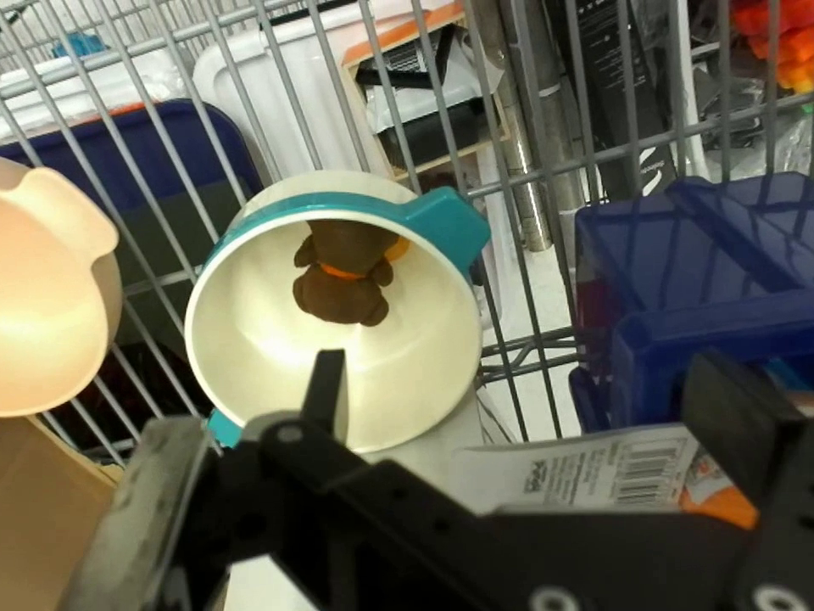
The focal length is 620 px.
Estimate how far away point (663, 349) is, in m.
0.174
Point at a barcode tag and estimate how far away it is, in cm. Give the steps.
Pixel: (617, 468)
Edges: (451, 480), (690, 464)
Apparent span = sqrt((690 - 451)^2 + (480 - 464)^2) = 240 px
Actual span: about 7.2 cm
Distance from the camera = focal length * actual span / apparent span = 620 * 7.2 / 240 = 18.6 cm
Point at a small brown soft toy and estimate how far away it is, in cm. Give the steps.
Pixel: (342, 255)
Edges: (294, 257), (389, 284)
Apparent span = sqrt((389 - 294)^2 + (284 - 257)^2) = 99 px
Actual span: about 4.5 cm
Distance from the camera = focal length * actual span / apparent span = 620 * 4.5 / 99 = 28.2 cm
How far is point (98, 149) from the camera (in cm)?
62.5
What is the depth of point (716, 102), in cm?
73.0
